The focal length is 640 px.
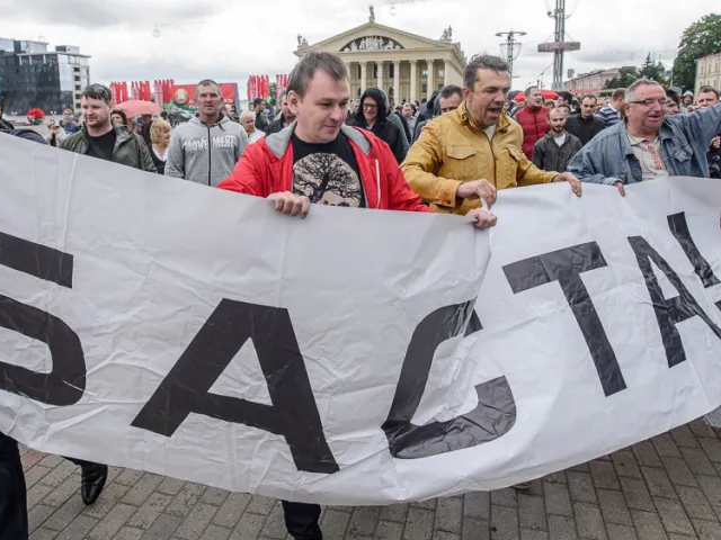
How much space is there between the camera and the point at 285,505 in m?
2.72

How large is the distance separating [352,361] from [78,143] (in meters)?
3.49

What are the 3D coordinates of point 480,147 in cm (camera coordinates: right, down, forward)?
(65, -66, 346)

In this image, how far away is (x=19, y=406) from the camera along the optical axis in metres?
2.51

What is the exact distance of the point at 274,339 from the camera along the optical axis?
2.41 m

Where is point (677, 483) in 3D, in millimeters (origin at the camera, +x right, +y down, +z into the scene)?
(1654, 1113, 3319)

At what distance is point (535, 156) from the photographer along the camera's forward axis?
8.01m

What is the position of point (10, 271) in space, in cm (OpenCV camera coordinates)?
(-137, 1, 250)

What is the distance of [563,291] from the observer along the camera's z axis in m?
3.00

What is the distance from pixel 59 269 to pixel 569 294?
2.21m

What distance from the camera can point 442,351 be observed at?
253cm

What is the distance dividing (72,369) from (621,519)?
2.54 metres

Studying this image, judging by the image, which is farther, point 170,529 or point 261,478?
point 170,529

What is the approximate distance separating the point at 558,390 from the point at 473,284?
0.57 meters

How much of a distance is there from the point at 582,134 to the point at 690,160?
5.42 m

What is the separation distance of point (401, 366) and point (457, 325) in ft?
1.07

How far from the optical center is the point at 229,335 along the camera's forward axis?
2412 mm

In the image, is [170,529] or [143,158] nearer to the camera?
[170,529]

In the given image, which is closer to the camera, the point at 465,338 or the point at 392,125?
the point at 465,338

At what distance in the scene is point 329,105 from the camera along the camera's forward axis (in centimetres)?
255

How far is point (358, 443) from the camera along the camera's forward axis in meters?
2.40

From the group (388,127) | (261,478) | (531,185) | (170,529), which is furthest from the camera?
(388,127)

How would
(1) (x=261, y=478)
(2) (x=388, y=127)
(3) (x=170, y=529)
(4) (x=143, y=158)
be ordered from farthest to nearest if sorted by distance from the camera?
1. (2) (x=388, y=127)
2. (4) (x=143, y=158)
3. (3) (x=170, y=529)
4. (1) (x=261, y=478)
